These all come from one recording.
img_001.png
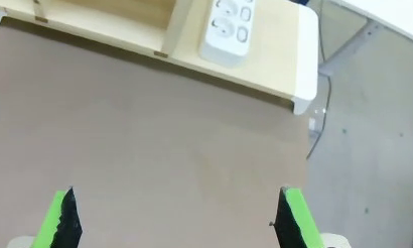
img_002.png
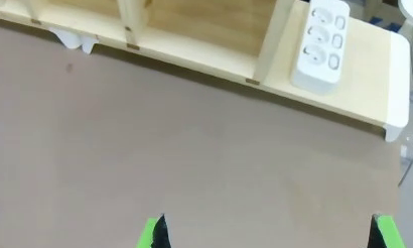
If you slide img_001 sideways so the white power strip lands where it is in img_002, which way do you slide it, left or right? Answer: Right
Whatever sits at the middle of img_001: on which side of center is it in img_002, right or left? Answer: Right
